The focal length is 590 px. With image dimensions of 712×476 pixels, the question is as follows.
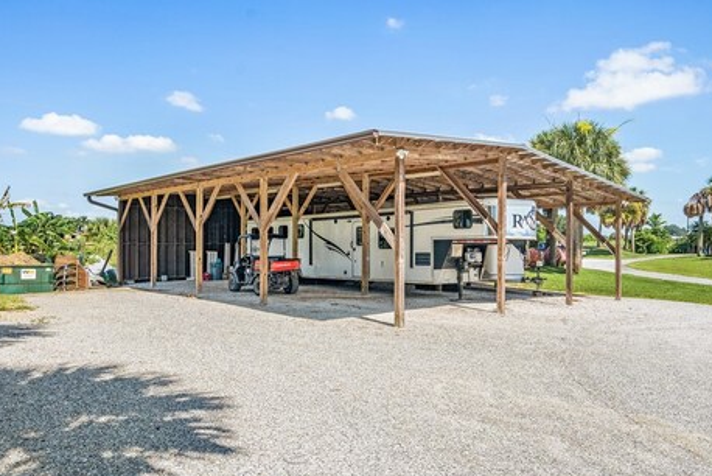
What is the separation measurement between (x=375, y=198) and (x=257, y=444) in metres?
16.5

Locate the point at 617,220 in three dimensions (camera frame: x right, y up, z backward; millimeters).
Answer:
(7243, 498, -16173)

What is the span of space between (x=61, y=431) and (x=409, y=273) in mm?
12262

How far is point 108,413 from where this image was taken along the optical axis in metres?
4.99

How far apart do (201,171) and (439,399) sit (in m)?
11.0

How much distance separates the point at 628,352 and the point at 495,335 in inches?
78.7

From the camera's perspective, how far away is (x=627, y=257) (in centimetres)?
5332

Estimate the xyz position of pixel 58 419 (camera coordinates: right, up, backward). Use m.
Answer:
(-2.43, -1.47, -4.82)

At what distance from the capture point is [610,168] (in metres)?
28.0

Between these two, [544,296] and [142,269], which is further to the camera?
[142,269]

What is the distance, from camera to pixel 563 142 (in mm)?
28377

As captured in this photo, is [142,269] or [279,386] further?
[142,269]

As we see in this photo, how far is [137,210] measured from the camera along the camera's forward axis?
831 inches

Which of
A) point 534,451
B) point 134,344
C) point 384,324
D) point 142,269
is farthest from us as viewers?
point 142,269

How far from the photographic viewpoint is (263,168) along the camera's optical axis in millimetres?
13753

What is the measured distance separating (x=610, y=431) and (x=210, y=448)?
3093 mm

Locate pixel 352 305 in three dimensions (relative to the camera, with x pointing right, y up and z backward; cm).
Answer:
(-9, -153, -1331)

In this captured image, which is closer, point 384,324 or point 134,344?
point 134,344

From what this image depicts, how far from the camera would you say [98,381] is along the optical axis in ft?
19.8

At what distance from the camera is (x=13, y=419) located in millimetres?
4814

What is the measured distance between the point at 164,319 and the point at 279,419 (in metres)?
6.69

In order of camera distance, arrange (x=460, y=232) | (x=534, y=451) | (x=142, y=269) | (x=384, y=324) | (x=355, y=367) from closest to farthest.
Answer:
(x=534, y=451) < (x=355, y=367) < (x=384, y=324) < (x=460, y=232) < (x=142, y=269)

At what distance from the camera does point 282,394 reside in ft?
18.6
